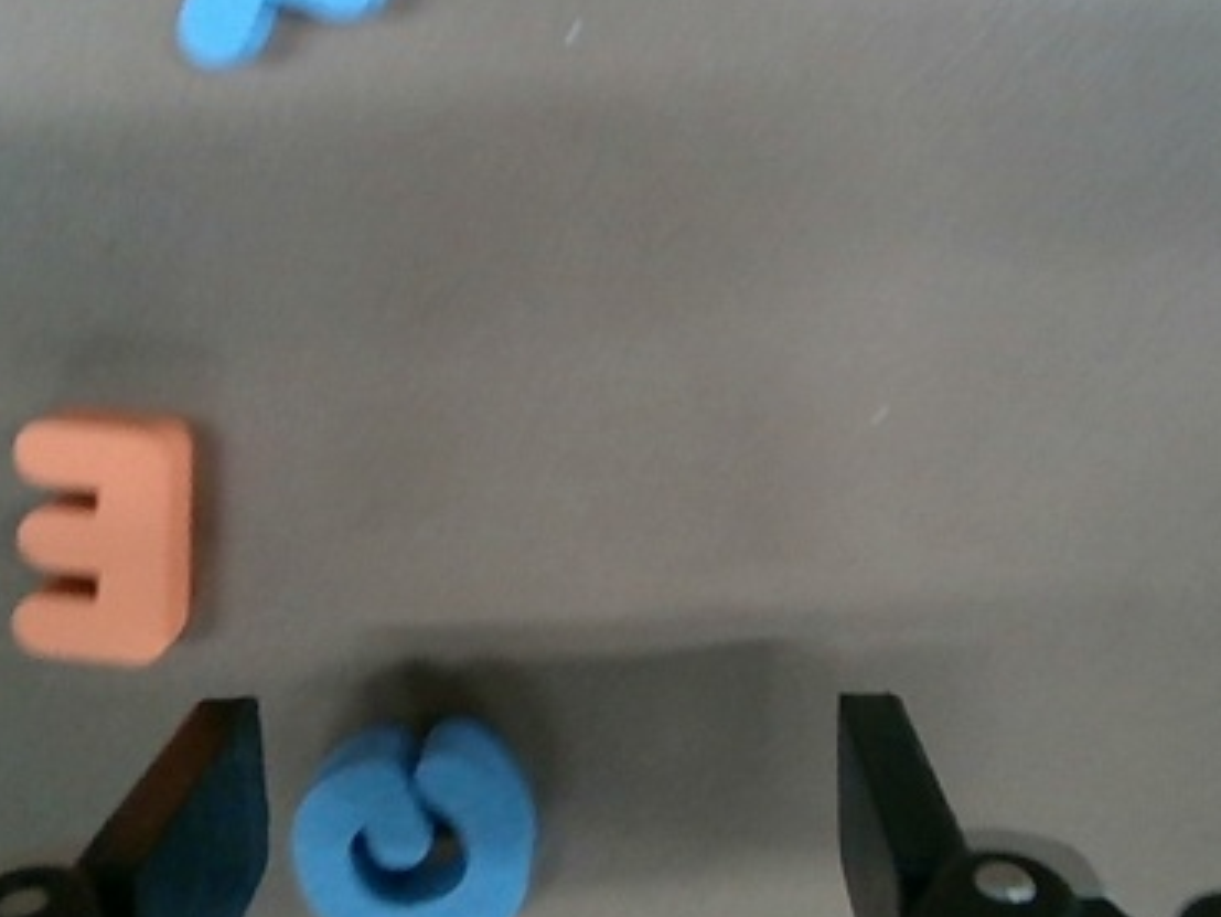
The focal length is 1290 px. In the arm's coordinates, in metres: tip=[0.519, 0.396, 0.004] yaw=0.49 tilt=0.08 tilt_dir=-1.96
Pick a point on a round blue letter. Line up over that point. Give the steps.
Round blue letter: pixel (415, 839)
Where the gripper would land: (556, 710)
Error right in the picture ≈ -0.018 m
Error up in the picture ≈ -0.015 m
Picture right, in the arm's axes = (cos(yaw), sin(yaw)) = (cos(0.49), sin(0.49)) = (0.882, 0.471)
Picture up, in the arm's axes = (-sin(yaw), cos(yaw)) = (-0.471, 0.882)
Move = error right × picture right + error up × picture up = -0.018 × (0.882, 0.471) + (-0.015) × (-0.471, 0.882) = (-0.009, -0.022) m
Goal = tip + move = (0.519, 0.396) + (-0.009, -0.022) = (0.510, 0.374) m
Length of the move = √((-0.009)² + (-0.022)²) = 0.024 m
Lined up before moving (within 0.02 m)? 0.024 ≥ 0.02, so no
